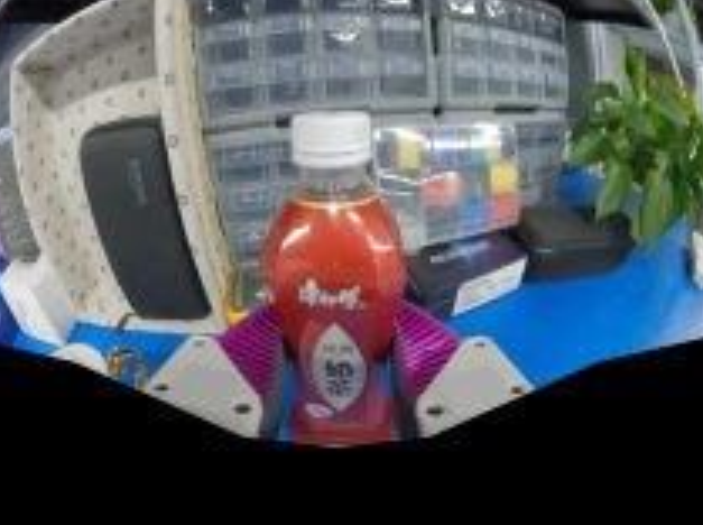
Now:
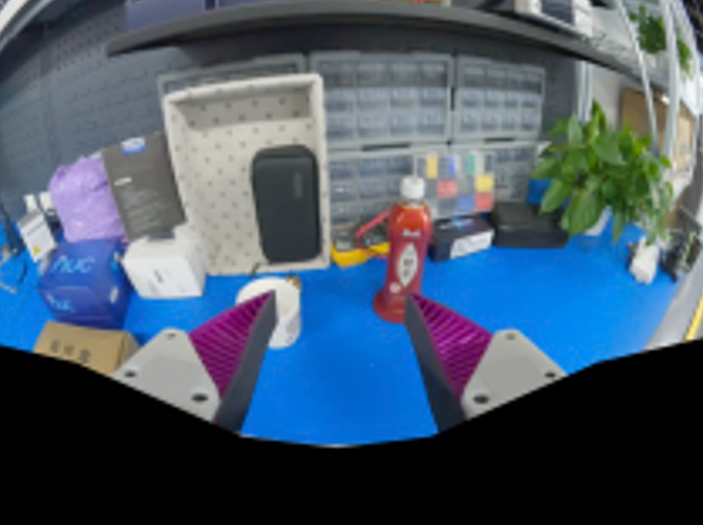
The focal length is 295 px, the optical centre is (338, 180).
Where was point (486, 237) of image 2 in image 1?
[514, 270]
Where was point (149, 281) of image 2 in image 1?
[18, 312]
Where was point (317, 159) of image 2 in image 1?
[163, 129]
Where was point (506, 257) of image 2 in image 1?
[544, 296]
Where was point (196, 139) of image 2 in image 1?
[52, 124]
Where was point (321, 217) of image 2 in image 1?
[189, 242]
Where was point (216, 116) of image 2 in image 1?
[71, 86]
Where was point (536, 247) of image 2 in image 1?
[587, 274]
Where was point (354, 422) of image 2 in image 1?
out of view
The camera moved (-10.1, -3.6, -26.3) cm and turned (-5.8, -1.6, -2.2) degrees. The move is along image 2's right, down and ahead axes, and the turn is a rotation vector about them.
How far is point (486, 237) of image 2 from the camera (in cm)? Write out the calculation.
Same point in image 1: (514, 270)
Lens distortion: too large to triangulate
Depth ≈ 54.6 cm
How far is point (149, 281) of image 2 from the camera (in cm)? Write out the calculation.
Same point in image 1: (18, 312)
Lens distortion: too large to triangulate
Depth ≈ 44.3 cm
